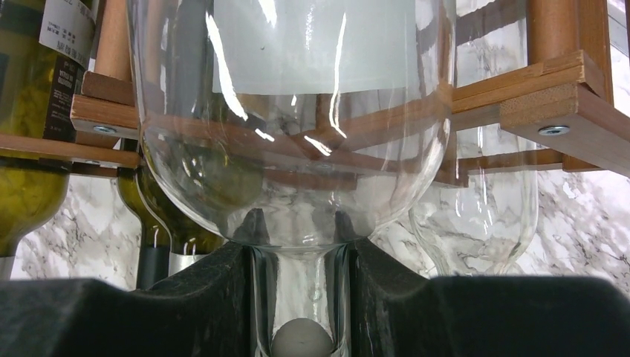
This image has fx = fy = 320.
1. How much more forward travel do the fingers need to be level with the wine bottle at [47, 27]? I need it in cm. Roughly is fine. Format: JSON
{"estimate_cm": 14}
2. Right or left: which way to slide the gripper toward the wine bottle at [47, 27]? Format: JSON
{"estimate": "left"}
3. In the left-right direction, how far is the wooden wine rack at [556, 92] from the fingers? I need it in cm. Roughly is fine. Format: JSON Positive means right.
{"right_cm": 7}
